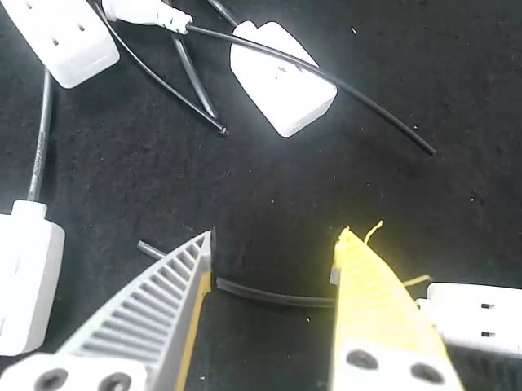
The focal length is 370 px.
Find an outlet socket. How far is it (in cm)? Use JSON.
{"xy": [478, 313], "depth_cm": 15.9}
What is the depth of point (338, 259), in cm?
11.0
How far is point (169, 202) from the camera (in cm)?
16.7
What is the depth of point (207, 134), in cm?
17.6
